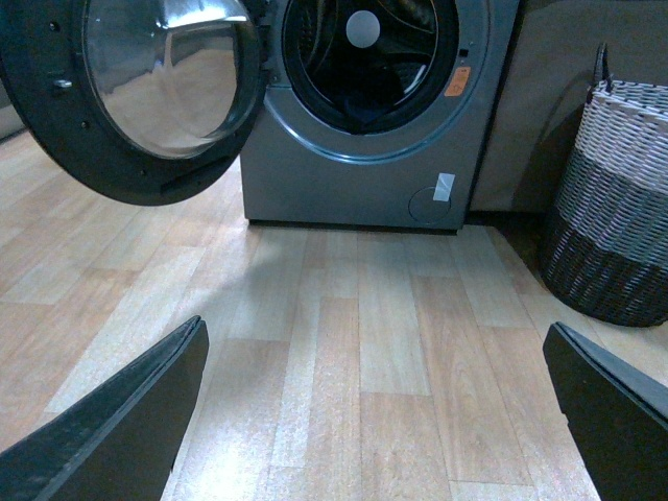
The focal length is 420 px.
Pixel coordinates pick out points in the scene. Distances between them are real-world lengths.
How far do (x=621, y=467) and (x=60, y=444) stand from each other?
0.099m

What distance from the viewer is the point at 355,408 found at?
0.710m

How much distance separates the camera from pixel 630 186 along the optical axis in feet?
2.641

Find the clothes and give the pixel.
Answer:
[365, 99]

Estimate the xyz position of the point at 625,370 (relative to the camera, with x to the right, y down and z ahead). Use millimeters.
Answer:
(58, 23, 82)

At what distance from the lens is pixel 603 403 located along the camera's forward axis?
0.083m

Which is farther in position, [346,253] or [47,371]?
[346,253]

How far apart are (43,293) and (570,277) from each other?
1194 mm

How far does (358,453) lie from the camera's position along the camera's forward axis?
0.640 meters

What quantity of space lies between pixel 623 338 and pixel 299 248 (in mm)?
782

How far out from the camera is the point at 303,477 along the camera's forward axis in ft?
1.983

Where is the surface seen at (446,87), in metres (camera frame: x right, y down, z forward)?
(0.256, -0.386, 0.944)

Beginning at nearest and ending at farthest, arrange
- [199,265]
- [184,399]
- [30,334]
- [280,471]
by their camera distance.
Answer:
[184,399] → [280,471] → [30,334] → [199,265]

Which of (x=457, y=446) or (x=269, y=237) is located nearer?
(x=457, y=446)

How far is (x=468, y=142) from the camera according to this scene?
3.343ft

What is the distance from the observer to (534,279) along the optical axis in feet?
3.504

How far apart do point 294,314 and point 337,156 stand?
41.4 centimetres

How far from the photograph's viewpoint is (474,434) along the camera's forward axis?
68.0 cm
